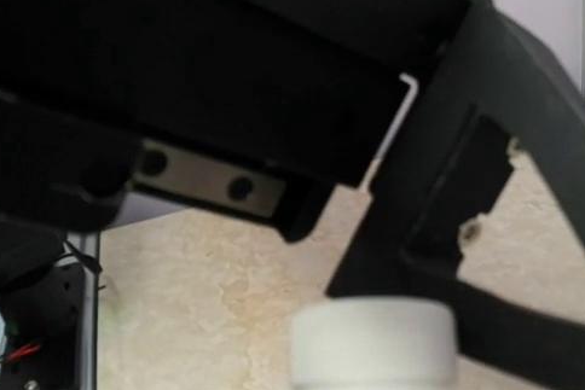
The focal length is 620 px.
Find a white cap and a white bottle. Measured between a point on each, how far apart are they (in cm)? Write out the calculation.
White cap: pixel (353, 341), depth ≈ 7.9 cm
White bottle: pixel (372, 359), depth ≈ 7.7 cm
Offset in the image plane ≈ 0.3 cm
Depth offset = 7.9 - 7.7 = 0.2 cm
Straight-line distance = sqrt(offset in the image plane^2 + depth offset^2) = sqrt(0.3^2 + 0.2^2) = 0.4 cm
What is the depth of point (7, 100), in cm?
8.2
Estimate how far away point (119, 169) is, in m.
0.095
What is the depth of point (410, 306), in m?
0.082
